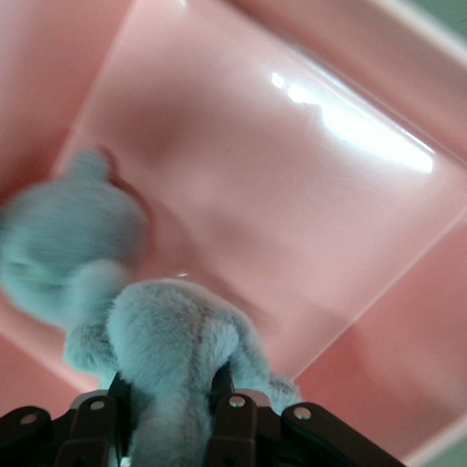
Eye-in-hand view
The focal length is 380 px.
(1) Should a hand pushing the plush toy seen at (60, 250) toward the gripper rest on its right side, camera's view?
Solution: no
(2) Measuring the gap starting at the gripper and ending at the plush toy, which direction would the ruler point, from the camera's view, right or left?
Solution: left
